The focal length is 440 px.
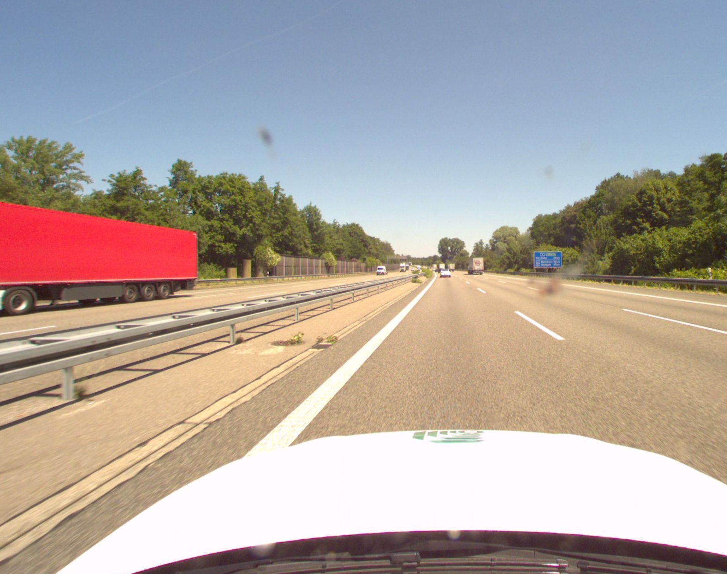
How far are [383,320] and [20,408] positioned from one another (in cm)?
879

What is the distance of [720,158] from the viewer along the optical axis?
149 feet

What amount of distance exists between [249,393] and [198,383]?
0.96 meters

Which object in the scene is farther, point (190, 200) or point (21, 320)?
point (190, 200)

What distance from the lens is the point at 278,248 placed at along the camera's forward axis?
73013mm

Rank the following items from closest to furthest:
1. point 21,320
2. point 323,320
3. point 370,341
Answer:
point 370,341
point 323,320
point 21,320

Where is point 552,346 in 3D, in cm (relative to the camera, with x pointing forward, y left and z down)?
(781, -359, 112)

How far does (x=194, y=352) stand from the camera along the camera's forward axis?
28.9 ft

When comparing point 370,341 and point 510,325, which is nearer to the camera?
point 370,341

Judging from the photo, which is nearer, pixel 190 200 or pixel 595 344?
pixel 595 344

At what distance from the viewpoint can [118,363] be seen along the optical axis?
8.01m

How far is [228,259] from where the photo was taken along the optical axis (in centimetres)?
6083

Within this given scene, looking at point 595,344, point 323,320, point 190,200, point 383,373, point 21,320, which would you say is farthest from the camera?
point 190,200

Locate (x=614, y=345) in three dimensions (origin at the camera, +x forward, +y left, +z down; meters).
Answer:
(7.66, -4.78, 1.11)

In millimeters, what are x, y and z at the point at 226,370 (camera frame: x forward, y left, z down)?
(7292, 2002, 1257)

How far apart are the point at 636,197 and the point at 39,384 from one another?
78689 mm

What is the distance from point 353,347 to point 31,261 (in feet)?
52.8

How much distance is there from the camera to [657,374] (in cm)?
539

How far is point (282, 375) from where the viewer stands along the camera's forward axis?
692 centimetres

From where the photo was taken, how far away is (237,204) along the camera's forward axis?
56511mm

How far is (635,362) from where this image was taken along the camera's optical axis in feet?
20.2

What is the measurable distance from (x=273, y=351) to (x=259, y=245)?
54000 millimetres

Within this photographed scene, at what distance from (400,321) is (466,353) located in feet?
17.2
